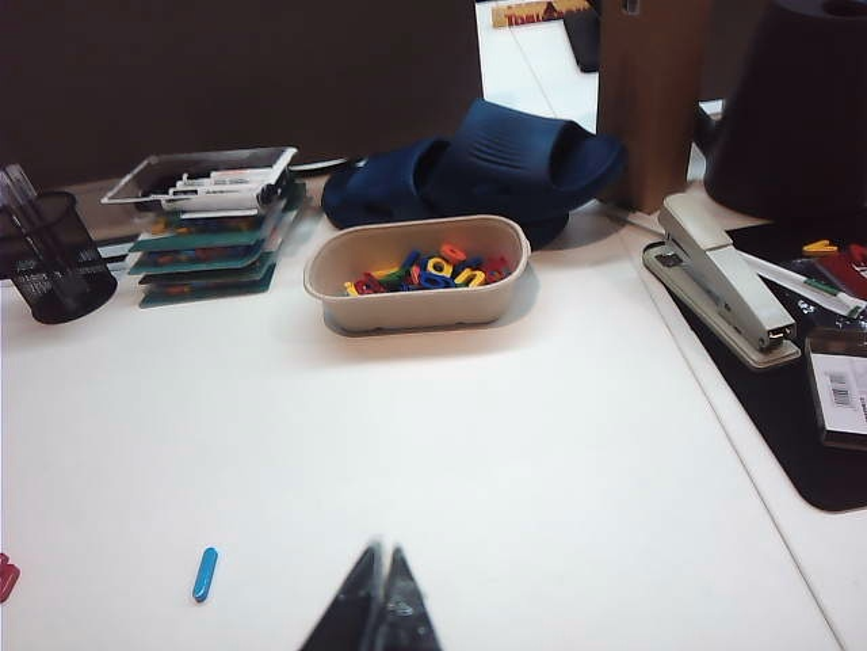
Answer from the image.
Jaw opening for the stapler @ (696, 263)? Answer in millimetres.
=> 53 millimetres
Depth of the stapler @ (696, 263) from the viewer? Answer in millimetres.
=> 483 millimetres
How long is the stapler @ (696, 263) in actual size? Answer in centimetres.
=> 15.2 centimetres
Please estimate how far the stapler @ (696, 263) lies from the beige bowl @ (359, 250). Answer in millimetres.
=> 293 millimetres
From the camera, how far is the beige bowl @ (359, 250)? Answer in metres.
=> 0.579 metres
